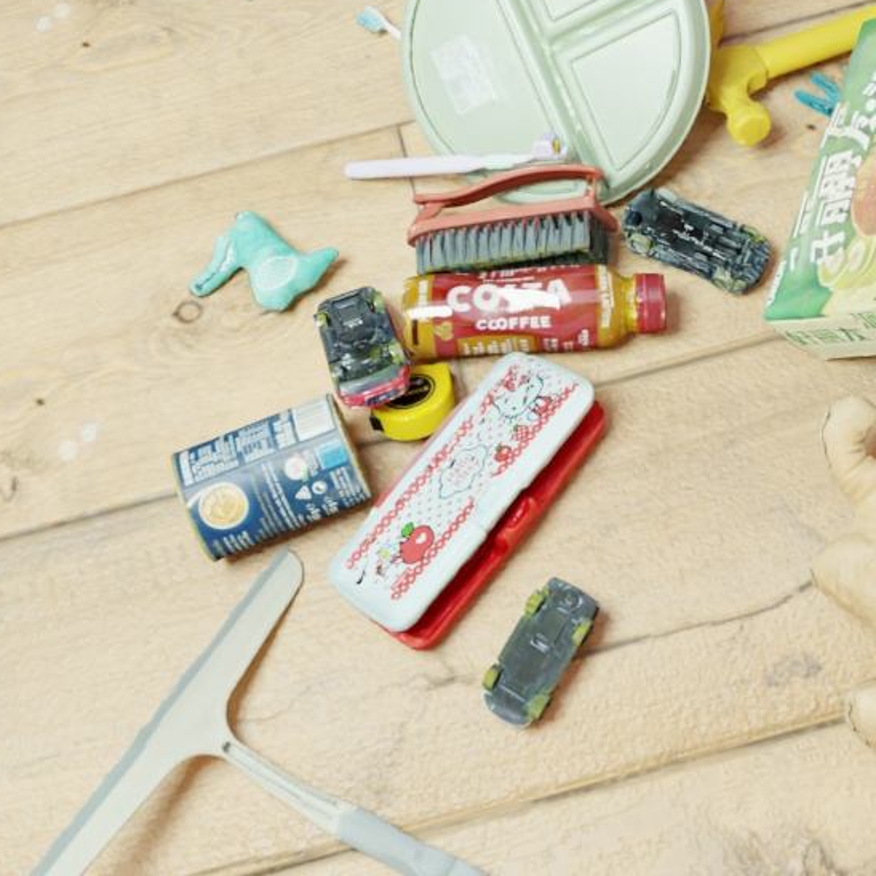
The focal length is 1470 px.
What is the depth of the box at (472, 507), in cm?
92.7
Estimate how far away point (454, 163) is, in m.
1.020
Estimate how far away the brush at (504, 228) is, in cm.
100.8
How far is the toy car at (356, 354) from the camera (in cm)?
96.8
